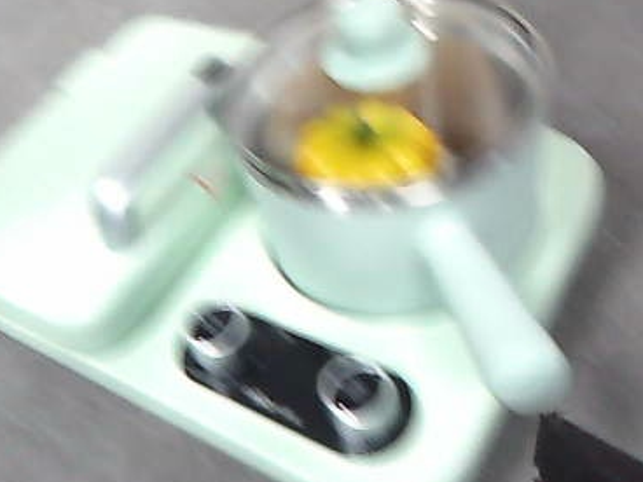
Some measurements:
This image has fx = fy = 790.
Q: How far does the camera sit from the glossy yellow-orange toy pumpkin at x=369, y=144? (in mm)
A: Estimated at 426 mm.
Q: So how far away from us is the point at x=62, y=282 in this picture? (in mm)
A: The camera is 424 mm from the point at x=62, y=282.
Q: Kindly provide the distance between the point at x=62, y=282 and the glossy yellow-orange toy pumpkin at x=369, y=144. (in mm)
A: My estimate is 184 mm.
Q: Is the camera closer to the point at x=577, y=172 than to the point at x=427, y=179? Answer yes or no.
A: no
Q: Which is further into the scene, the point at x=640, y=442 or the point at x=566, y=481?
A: It's the point at x=640, y=442.
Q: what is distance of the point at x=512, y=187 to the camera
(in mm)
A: Somewhere near 376 mm.
